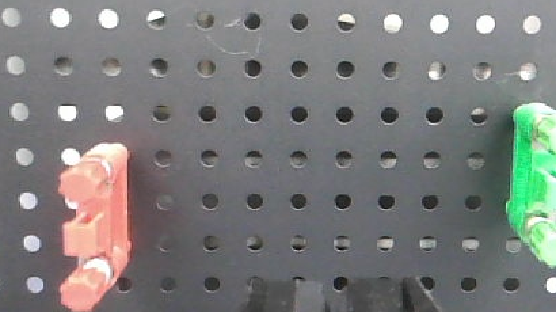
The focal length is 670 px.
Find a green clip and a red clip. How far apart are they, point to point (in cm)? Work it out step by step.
Green clip: pixel (544, 186), depth ~ 21.0 cm
Red clip: pixel (94, 229), depth ~ 20.5 cm
Difference in the image plane ~ 13.9 cm
Depth difference = 21.0 - 20.5 = 0.5 cm
Distance = sqrt(difference in the image plane**2 + depth difference**2) = sqrt(13.9**2 + 0.5**2) = 13.9 cm
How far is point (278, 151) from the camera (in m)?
0.242
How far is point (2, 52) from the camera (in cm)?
23.1
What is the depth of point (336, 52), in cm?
23.6
